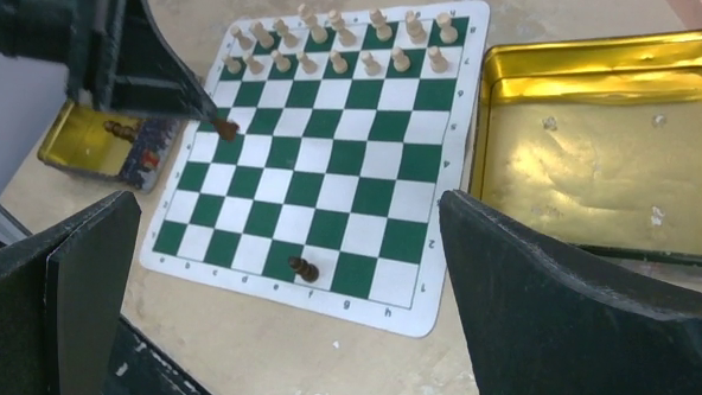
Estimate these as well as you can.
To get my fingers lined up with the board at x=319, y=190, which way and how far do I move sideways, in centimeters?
Right: 2.8 cm.
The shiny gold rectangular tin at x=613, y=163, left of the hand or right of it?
Right.
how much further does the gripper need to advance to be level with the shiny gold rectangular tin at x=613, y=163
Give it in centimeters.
About 15.6 cm.
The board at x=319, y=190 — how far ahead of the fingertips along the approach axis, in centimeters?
About 20.3 cm.
